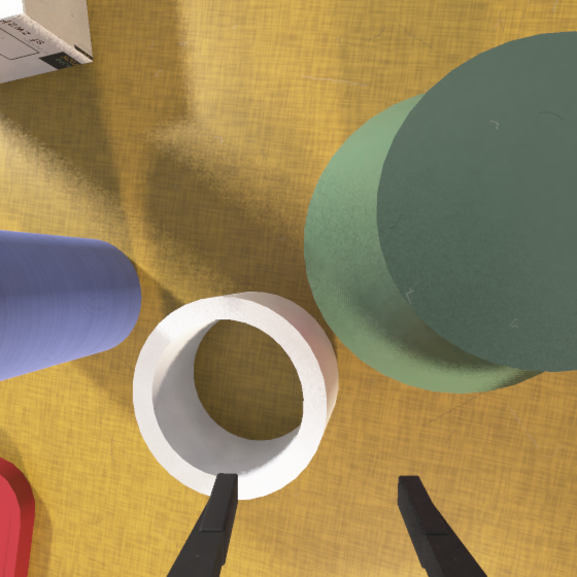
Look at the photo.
Aiming the tool tip at the bottle without moving forward requires 0.6cm right and 9.9cm up.
Relative to the jaws, the side-to-side position of the roll of tape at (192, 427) is 6.5cm left.
The surface at (180, 463) sits 7.7cm from the gripper's fingertips.
In the end effector frame, the vertical misalignment between the approach axis and the surface at (485, 569) is 7.5cm down.
Along the gripper's own axes, the surface at (171, 307) is offset from the fingertips by 8.3cm left, 5.7cm up and 9.9cm forward.
In camera coordinates, the bottle has a depth of 4.2cm.
